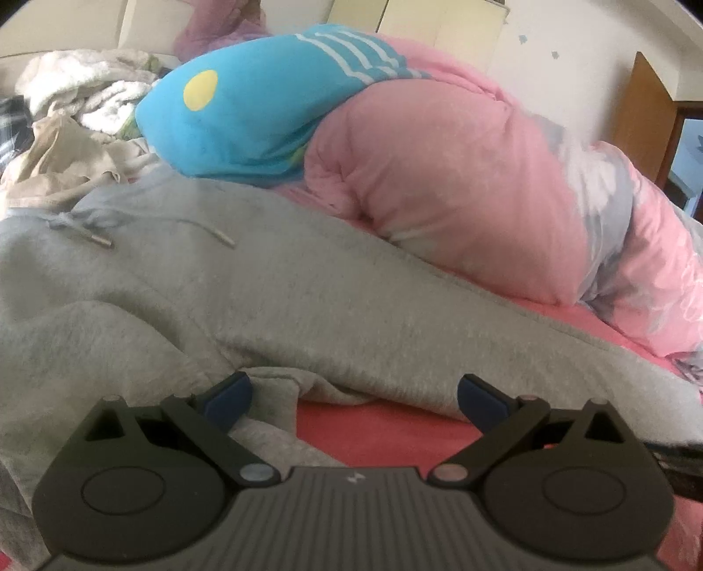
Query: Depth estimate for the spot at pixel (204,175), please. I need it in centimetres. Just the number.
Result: 36
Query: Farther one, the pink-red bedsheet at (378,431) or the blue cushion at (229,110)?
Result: blue cushion
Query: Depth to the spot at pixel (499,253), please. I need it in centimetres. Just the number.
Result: 33
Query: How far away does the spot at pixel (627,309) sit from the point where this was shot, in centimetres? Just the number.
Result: 38
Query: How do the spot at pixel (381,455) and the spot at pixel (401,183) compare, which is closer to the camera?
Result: spot at pixel (381,455)
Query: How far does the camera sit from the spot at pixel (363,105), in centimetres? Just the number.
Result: 30
